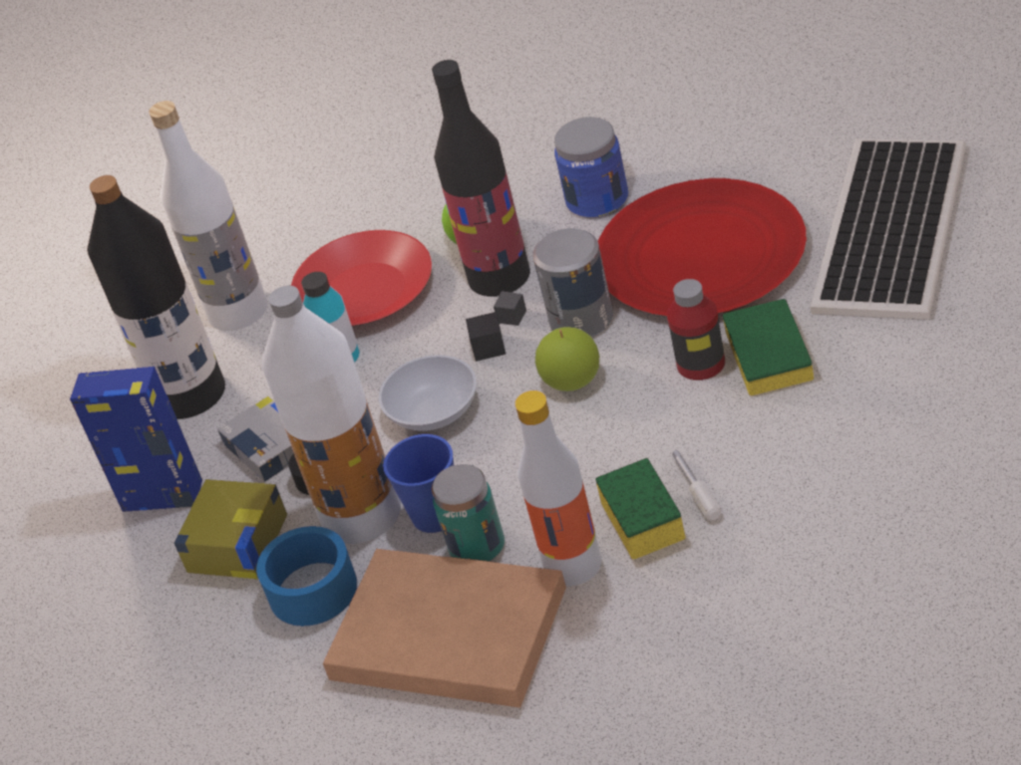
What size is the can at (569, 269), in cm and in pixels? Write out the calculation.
Real span ≈ 11.6 cm
Opposite edges: (561, 229), (582, 330)
Apparent span = √((582 − 561)² + (330 − 229)²) = 103 px
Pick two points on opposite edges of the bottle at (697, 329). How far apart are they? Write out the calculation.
Real span ≈ 5.3 cm
Opposite edges: (670, 334), (719, 325)
Apparent span = √((719 − 670)² + (334 − 325)²) = 50 px
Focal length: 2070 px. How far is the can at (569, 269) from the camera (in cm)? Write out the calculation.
Distance from the camera = focal length × real span ÷ apparent span = 2070 × 11.6 ÷ 103 = 233.1 cm
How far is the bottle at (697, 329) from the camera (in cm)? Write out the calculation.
Distance from the camera = focal length × real span ÷ apparent span = 2070 × 5.3 ÷ 50 = 219.4 cm
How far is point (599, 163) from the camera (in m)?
2.44
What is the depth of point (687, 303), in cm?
219.6
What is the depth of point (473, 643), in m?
2.01
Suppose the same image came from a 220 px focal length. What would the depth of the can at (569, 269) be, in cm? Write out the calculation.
Distance from the camera = focal length × real span ÷ apparent span = 220 × 11.6 ÷ 103 = 24.8 cm
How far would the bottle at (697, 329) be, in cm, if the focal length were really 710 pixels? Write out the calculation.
Distance from the camera = focal length × real span ÷ apparent span = 710 × 5.3 ÷ 50 = 75.3 cm
